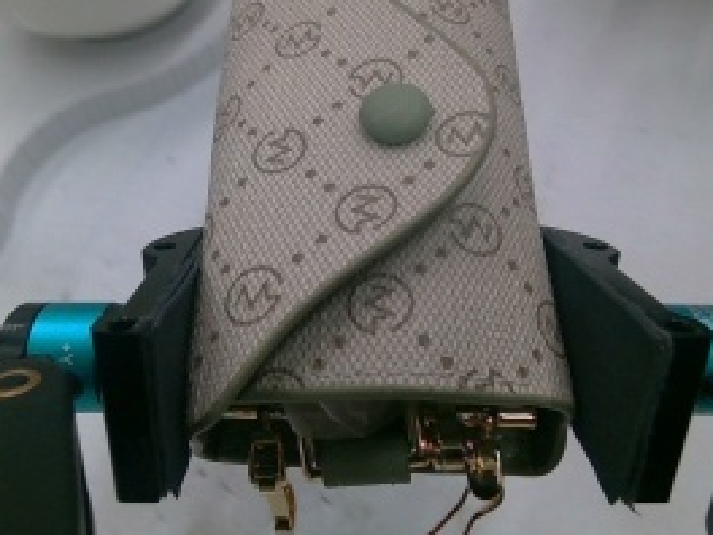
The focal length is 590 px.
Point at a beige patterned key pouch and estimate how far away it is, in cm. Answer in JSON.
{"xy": [374, 328], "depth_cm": 7.7}
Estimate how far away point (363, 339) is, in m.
0.076
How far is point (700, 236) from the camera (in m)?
0.210
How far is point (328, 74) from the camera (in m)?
0.085
